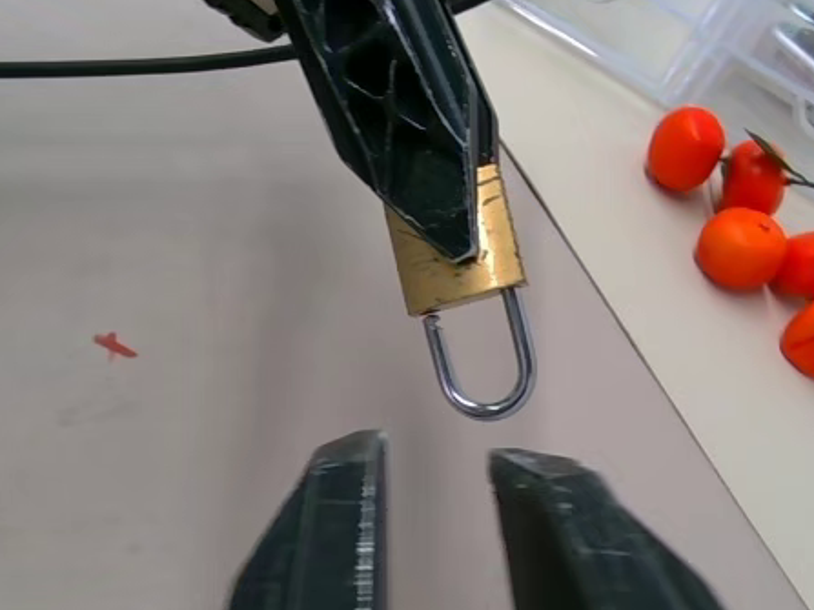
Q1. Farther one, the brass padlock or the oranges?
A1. the oranges

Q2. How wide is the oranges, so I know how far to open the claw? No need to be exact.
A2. 40 millimeters

